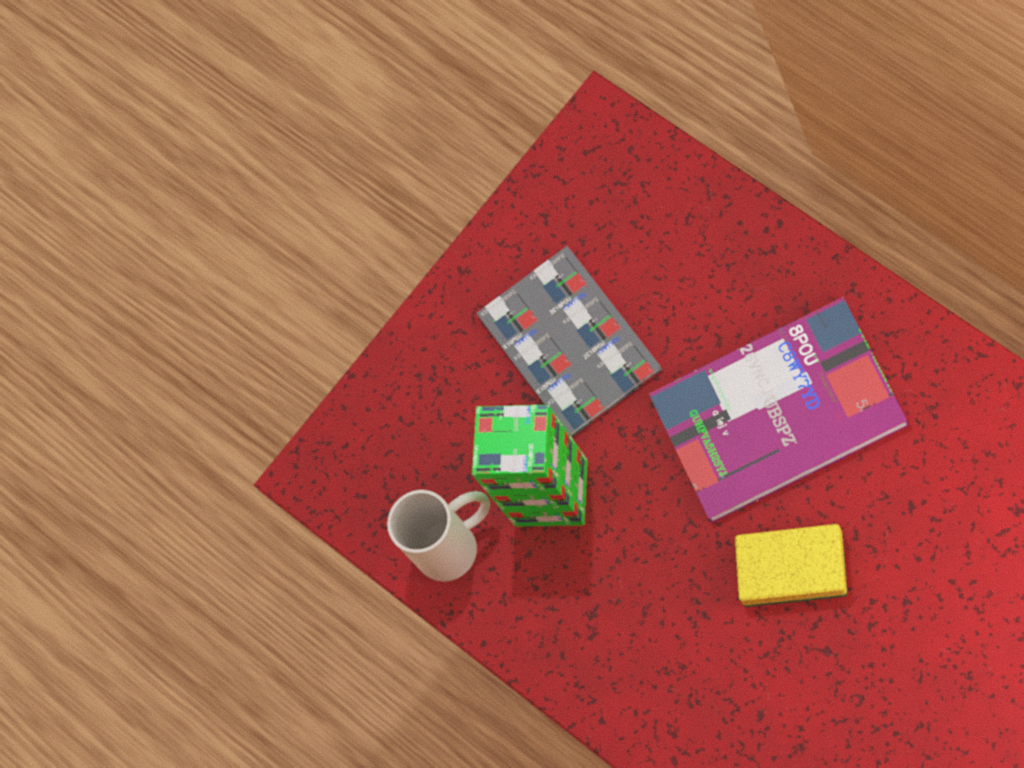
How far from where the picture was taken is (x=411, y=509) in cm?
333.9

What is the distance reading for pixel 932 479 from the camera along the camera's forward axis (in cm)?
329.0

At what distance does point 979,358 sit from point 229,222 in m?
1.371

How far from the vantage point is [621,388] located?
3393 mm

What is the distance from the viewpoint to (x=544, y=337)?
3.434m

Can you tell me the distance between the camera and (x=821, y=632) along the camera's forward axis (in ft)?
10.711

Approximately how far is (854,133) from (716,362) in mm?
690

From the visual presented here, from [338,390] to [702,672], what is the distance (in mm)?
517

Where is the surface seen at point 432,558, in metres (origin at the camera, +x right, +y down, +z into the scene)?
(-0.081, 0.178, 3.307)

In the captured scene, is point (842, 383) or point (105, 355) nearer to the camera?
point (842, 383)

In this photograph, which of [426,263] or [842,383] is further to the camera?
[426,263]

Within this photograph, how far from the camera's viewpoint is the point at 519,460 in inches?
126.41

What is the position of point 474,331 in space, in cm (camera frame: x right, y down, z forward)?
(-4.0, -5.6, 346.9)

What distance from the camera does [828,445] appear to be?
3.313 meters

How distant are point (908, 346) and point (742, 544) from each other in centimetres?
27.4

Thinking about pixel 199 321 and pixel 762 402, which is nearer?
pixel 762 402

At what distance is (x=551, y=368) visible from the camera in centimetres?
342.0
